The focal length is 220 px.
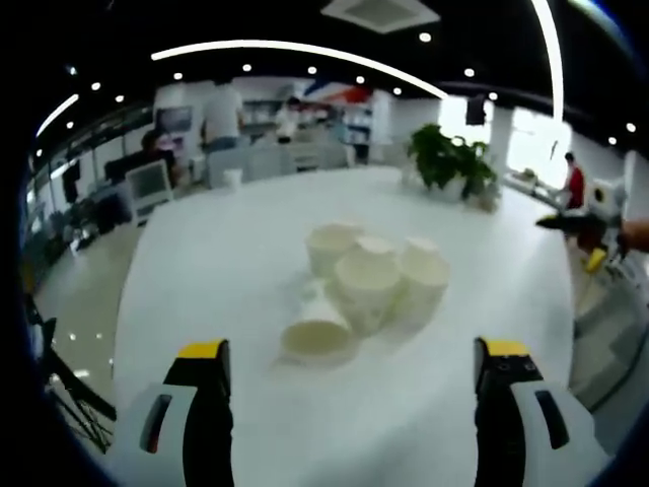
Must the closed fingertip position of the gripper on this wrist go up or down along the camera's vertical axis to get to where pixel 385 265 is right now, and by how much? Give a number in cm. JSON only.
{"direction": "up", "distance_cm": 3.1}

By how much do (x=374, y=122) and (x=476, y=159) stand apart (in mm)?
5677

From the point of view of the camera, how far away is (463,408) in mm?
160

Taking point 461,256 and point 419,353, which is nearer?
point 419,353

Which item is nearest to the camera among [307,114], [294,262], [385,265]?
[385,265]

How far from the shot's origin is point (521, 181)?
2.565 meters

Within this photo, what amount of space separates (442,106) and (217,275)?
6253mm

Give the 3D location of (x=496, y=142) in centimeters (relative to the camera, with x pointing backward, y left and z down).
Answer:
(-365.8, -350.5, -247.3)

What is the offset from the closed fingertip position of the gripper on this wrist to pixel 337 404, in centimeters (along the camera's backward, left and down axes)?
(-5.2, 0.6, 10.5)

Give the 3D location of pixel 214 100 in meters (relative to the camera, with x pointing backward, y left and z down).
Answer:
(-1.499, 1.334, -1.504)

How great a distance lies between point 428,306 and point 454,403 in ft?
0.409

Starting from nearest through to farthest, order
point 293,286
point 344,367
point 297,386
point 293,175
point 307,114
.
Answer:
1. point 297,386
2. point 344,367
3. point 293,286
4. point 293,175
5. point 307,114

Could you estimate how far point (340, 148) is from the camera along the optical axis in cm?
186.0

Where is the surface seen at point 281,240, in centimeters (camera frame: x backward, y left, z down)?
(-44.6, 13.7, -1.7)

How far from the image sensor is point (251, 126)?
3832 mm

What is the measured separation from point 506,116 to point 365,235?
5.559 metres

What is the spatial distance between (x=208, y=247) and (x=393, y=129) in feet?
22.195

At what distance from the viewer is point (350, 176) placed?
103.7 cm

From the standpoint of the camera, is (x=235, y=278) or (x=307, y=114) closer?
(x=235, y=278)

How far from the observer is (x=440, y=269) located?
0.826 ft

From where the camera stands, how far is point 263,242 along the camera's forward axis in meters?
0.435

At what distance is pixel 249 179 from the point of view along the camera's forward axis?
0.909m

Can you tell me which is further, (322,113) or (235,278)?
(322,113)

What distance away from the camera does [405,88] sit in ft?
16.372

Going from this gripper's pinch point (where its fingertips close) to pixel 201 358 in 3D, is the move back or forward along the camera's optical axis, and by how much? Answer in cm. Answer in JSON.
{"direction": "back", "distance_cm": 4.8}

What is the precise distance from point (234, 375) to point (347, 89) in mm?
6080

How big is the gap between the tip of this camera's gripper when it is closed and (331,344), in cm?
10.0
